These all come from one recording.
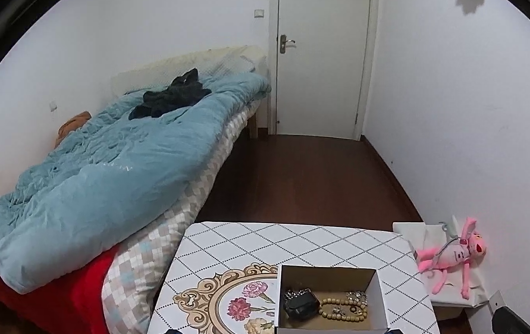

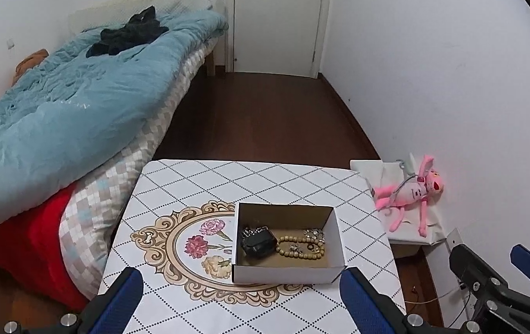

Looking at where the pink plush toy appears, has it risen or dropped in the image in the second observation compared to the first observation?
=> risen
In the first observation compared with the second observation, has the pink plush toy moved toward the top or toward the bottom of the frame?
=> toward the bottom
